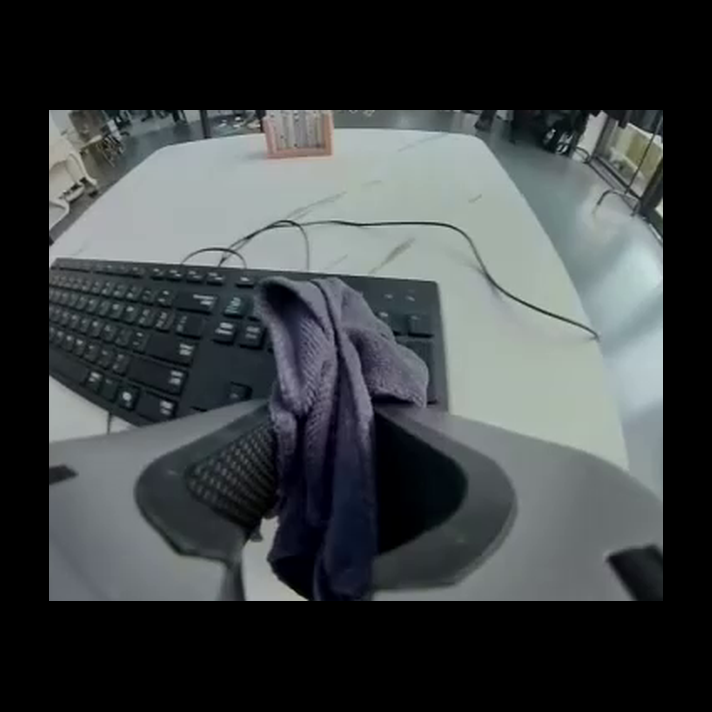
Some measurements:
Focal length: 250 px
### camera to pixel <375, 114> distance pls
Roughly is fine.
2.24 m.

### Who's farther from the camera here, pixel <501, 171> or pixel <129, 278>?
Pixel <501, 171>.

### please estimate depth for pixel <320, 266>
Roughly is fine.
0.20 m.

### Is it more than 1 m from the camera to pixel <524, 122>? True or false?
True.

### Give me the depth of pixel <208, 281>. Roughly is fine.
0.16 m.

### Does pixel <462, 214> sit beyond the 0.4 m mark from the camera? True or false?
False.

